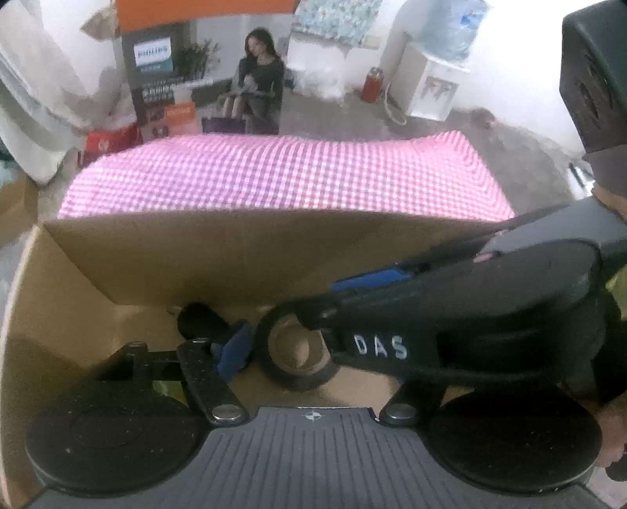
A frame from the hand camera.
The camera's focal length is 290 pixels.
Seen from the camera, the spot at pixel column 373, row 77 lies at a depth of 1164 millimeters.
The spot at pixel column 260, row 212 has a depth from the camera of 136 millimeters.
The range from the camera to the spot at pixel column 376, row 403 is 194 millimeters.
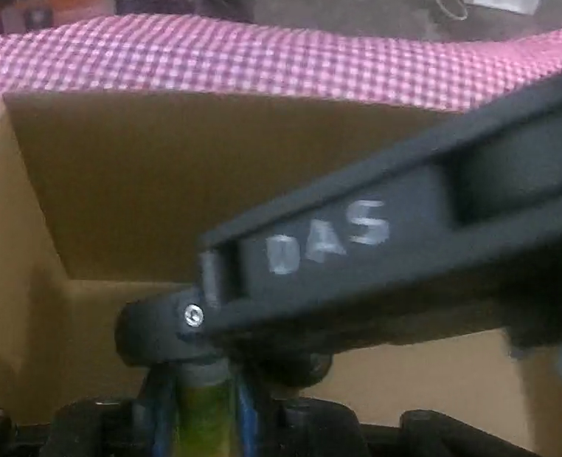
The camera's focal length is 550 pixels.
Seen from the camera, the spot at pixel column 268, row 64 lies at a depth of 339 millimeters.
The spot at pixel column 147, row 109 has a depth from the camera of 167 millimeters.
The range from the camera to the spot at pixel column 495, row 370 is 247 millimeters.
